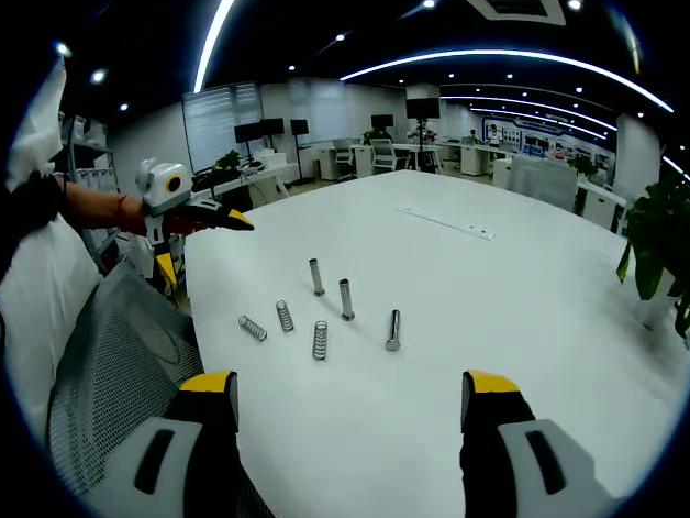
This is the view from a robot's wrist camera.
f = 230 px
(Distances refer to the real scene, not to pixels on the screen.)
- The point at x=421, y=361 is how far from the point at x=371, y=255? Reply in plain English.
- I get 24.6 cm.
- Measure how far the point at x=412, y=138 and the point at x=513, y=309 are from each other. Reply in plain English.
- Around 491.1 cm.
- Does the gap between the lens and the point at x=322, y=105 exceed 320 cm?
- Yes
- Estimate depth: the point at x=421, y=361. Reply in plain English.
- Roughly 22.9 cm.
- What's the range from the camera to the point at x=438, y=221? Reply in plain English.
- It's 56.0 cm away.
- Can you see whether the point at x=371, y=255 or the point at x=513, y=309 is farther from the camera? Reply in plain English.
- The more distant is the point at x=371, y=255.
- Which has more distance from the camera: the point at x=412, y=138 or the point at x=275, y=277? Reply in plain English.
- I think the point at x=412, y=138.
